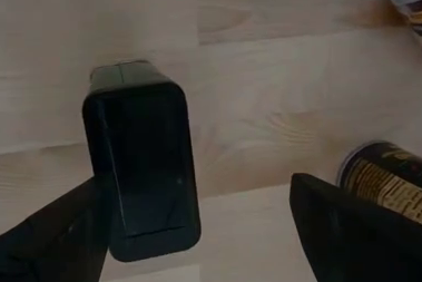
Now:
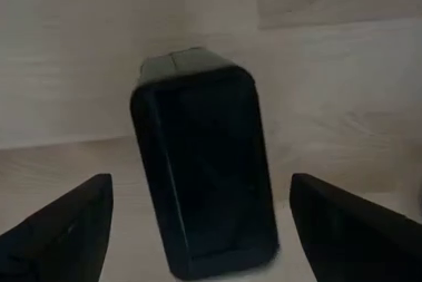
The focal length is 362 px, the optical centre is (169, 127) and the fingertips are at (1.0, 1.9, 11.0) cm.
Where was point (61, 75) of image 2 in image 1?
[17, 88]
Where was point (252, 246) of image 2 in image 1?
[181, 226]
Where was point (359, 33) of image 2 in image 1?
[279, 47]
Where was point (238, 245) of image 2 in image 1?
[170, 226]
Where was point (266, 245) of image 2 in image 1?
[192, 226]
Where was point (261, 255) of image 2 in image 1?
[190, 236]
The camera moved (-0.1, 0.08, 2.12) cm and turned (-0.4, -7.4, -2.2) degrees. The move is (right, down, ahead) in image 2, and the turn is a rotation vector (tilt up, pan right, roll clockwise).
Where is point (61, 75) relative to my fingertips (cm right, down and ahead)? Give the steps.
Match in image 1: (17, 88)
Lens distortion: small
Corrected for the turn = (17, 88) rotated by (0.4, 7.4, 2.2) degrees = (71, 83)
Shift in x = 71 − 61 = 10 px
Pixels from centre = 71 − 169 = -98 px
Depth = (focal length × move right − pixels from centre × move ahead) / shift = (362 × (-0.1) − (-98) × 2.12) / 10 = (-36.2 − (-207.76)) / 10 = 171.56 / 10 = 17.2 cm
Right of the camera = (x − centre x) × depth / focal length = (61 − 169) × 17.2 / 362 = -5.1 cm
Down from the camera = (y − centre y) × depth / focal length = (75 − 127) × 17.2 / 362 = -2.5 cm
From the fingertips = (right, down, depth) − fingertips = (-5.1, -2.5, 17.2) − (1.0, 1.9, 11.0) = (-6.1, -4.4, 6.2) cm
Between the fingers? no
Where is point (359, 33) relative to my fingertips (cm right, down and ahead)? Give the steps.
Match in image 1: (279, 47)
Lens distortion: small
Corrected for the turn = (279, 47) rotated by (0.4, 7.4, 2.2) degrees = (336, 46)
Shift in x = 336 − 359 = -23 px
Pixels from centre = 336 − 169 = 167 px
Depth = (focal length × move right − pixels from centre × move ahead) / shift = (362 × (-0.1) − 167 × 2.12) / (-23) = (-36.2 − 354.04) / (-23) = -390.24 / (-23) = 17.0 cm
Right of the camera = (x − centre x) × depth / focal length = (359 − 169) × 17.0 / 362 = 8.9 cm
Down from the camera = (y − centre y) × depth / focal length = (33 − 127) × 17.0 / 362 = -4.4 cm
From the fingertips = (right, down, depth) − fingertips = (8.9, -4.4, 17.0) − (1.0, 1.9, 11.0) = (7.9, -6.3, 6.0) cm
Between the fingers? no
